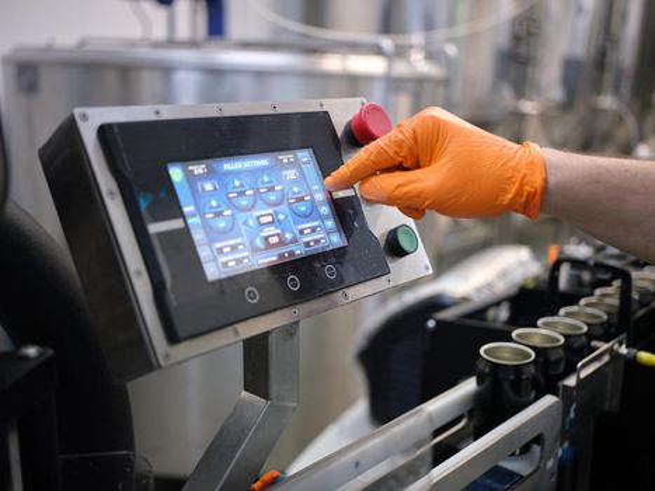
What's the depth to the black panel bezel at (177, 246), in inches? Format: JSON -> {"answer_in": 32.3}
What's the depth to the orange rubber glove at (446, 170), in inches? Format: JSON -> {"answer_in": 39.4}
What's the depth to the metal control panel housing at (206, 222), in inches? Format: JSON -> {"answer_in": 33.3}
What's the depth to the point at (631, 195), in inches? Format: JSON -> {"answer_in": 41.2}
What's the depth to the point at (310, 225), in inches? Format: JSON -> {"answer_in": 36.3}
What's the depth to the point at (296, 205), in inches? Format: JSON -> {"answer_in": 36.1}
